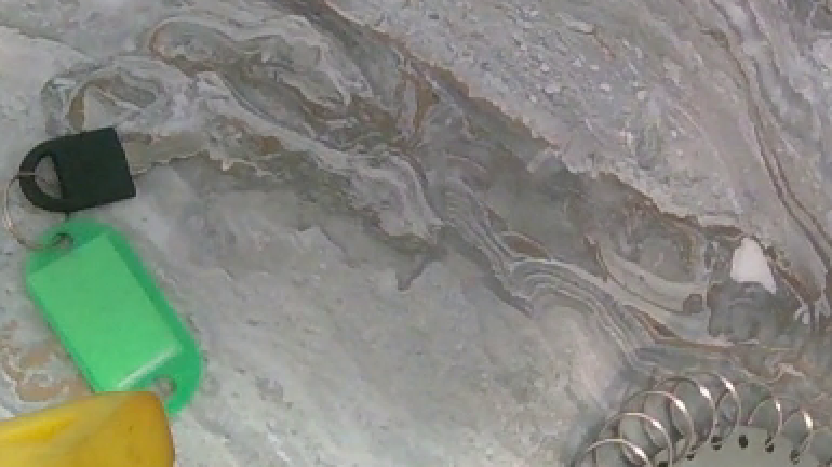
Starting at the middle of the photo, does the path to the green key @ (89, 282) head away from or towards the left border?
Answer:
towards
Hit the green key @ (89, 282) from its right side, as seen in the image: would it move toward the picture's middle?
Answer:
no
